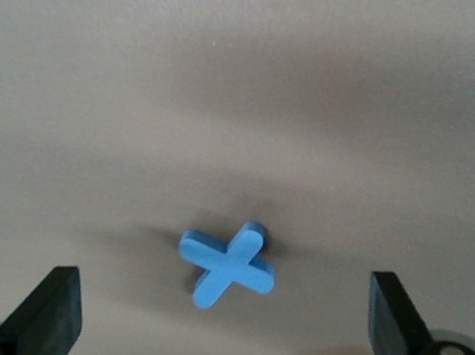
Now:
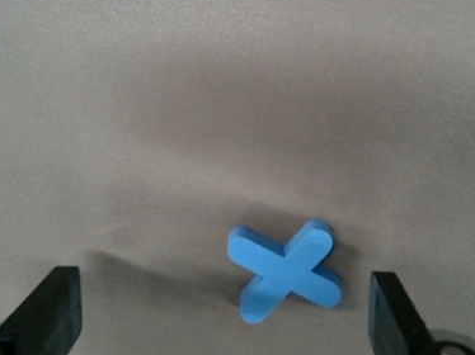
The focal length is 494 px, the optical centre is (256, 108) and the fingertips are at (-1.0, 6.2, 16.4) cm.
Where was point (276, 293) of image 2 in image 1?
[221, 283]
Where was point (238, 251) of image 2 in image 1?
[187, 251]
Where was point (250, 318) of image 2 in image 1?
[202, 304]
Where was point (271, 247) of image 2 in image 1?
[214, 246]
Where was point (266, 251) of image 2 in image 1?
[210, 250]
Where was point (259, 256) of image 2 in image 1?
[205, 254]
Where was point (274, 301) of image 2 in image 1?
[220, 289]
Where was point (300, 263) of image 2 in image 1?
[238, 258]
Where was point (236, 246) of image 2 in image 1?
[186, 247]
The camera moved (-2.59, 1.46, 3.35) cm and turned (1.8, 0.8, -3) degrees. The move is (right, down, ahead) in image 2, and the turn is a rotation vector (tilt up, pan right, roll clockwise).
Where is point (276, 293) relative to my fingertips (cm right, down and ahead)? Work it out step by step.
Same point in image 1: (221, 283)
Lens distortion: small
Corrected for the turn = (221, 283) rotated by (-1.8, -0.8, 3) degrees = (204, 299)
Shift in x = 204 - 276 = -72 px
Pixels from centre = 204 - 256 = -52 px
Depth = (focal length * move right - pixels from centre * move ahead) / shift = (494 * (-2.59) - (-52) * 3.35) / (-72) = (-1279.46 - (-174.2)) / (-72) = -1105.26 / (-72) = 15.4 cm
Right of the camera = (x - centre x) * depth / focal length = (276 - 256) * 15.4 / 494 = 0.6 cm
Down from the camera = (y - centre y) * depth / focal length = (293 - 108) * 15.4 / 494 = 5.8 cm
Offset = (right, down, depth) - fingertips = (0.6, 5.8, 15.4) - (-1.0, 6.2, 16.4) = (1.6, -0.4, -1.0) cm
Is that point where the fingertips would close? yes
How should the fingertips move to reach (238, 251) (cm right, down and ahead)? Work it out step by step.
Same point in image 1: (187, 251)
Lens distortion: small
Corrected for the turn = (187, 251) rotated by (-1.8, -0.8, 3) degrees = (171, 264)
Shift in x = 171 - 238 = -67 px
Pixels from centre = 171 - 256 = -85 px
Depth = (focal length * move right - pixels from centre * move ahead) / shift = (494 * (-2.59) - (-85) * 3.35) / (-67) = (-1279.46 - (-284.75)) / (-67) = -994.71 / (-67) = 14.8 cm
Right of the camera = (x - centre x) * depth / focal length = (238 - 256) * 14.8 / 494 = -0.5 cm
Down from the camera = (y - centre y) * depth / focal length = (251 - 108) * 14.8 / 494 = 4.3 cm
Offset = (right, down, depth) - fingertips = (-0.5, 4.3, 14.8) - (-1.0, 6.2, 16.4) = (0.5, -1.9, -1.6) cm
Is that point where the fingertips would close? no
